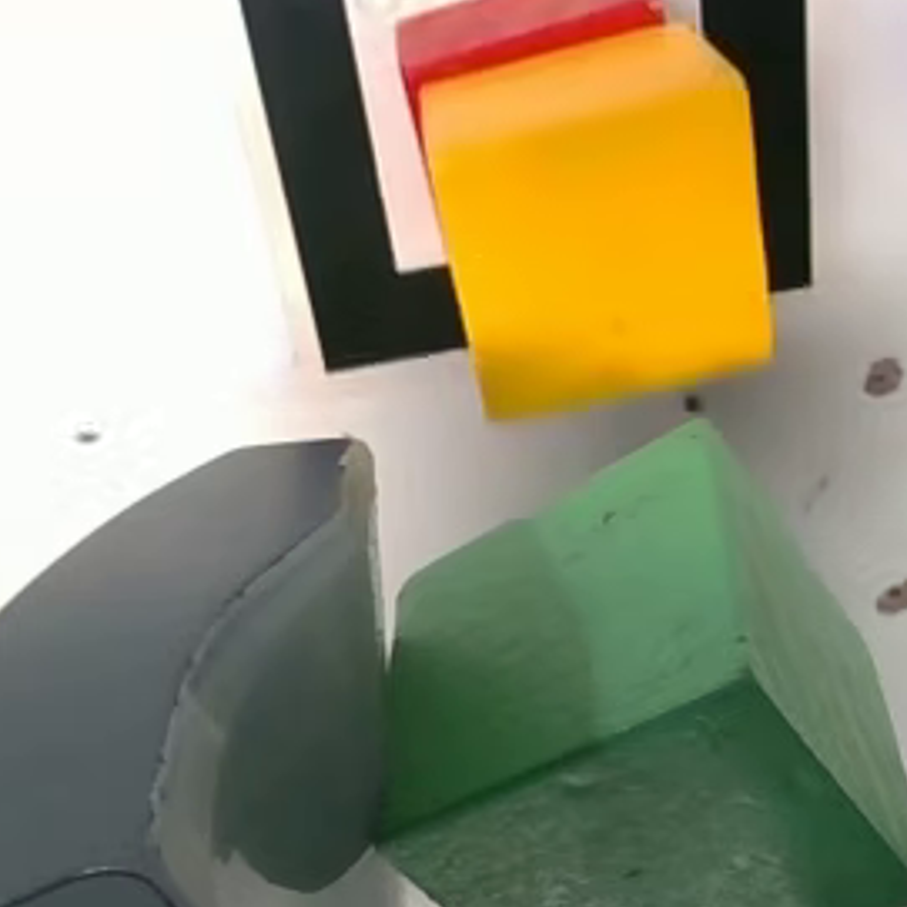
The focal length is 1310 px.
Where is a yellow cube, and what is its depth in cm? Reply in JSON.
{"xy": [597, 225], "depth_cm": 16.6}
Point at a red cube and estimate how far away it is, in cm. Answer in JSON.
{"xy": [517, 21], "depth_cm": 20.2}
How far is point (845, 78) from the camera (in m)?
0.23
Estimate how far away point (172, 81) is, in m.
0.24
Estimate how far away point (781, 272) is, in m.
0.25
